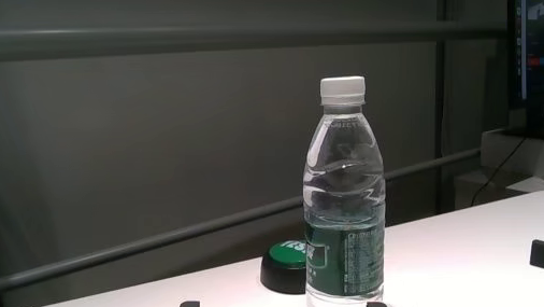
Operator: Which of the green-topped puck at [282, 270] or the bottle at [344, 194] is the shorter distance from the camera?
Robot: the bottle
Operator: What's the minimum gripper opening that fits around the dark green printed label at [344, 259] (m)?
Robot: Just about 0.055 m.
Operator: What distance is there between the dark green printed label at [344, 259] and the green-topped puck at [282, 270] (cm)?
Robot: Somewhere around 16.0 cm.
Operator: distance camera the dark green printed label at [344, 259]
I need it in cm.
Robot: 30.7 cm.
